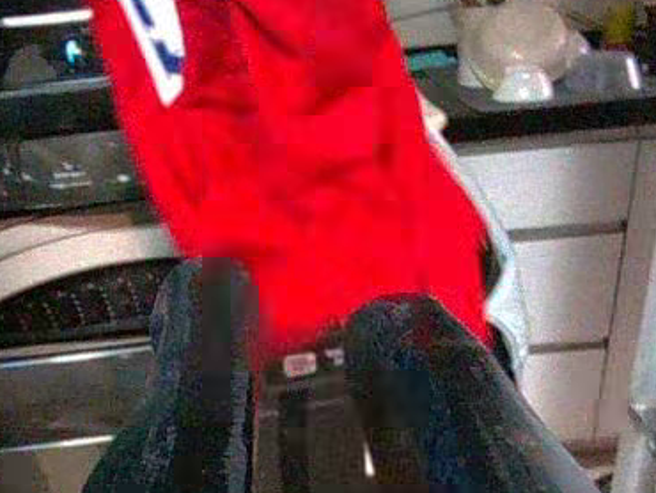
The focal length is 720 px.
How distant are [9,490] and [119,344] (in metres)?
0.122

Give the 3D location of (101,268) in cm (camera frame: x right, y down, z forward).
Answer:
(-30.6, 2.9, 93.6)

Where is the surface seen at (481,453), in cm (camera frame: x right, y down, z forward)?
(1.4, 1.9, 6.6)

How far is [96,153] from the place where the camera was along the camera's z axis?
0.816m

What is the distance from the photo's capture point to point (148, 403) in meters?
0.072

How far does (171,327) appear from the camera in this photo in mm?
88

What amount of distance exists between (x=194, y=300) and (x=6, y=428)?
0.344 m

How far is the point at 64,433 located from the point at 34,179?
0.518 m

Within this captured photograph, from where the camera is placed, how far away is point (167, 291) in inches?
3.94

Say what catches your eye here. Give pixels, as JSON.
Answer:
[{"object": "hanging garment", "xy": [277, 109]}]

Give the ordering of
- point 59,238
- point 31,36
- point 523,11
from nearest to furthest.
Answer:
point 31,36, point 59,238, point 523,11

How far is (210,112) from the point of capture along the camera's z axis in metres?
0.365

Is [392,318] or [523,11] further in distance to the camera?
[523,11]

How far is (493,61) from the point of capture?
3.555 feet

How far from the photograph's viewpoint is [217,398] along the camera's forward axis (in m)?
0.070

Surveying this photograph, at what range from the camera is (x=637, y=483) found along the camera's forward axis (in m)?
0.408

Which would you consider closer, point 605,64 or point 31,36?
point 31,36
